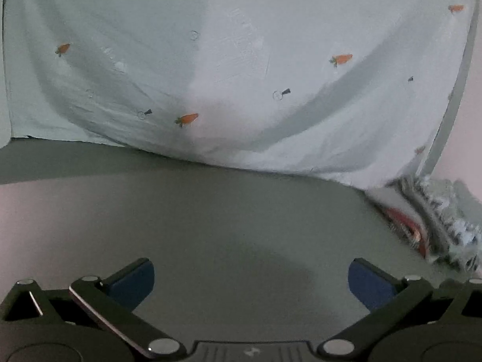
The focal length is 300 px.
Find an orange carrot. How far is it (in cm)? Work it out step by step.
Location: (188, 117)
Opposite edges: (175, 124), (198, 114)
Apparent size = √((198 - 175)² + (124 - 114)²) = 25 px
True size ≈ 7.8 cm
Depth = focal length × true size / apparent size = 300 × 7.8 / 25 = 93.6 cm
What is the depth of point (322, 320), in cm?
51.3
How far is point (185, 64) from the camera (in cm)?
80.9
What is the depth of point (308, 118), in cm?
91.0
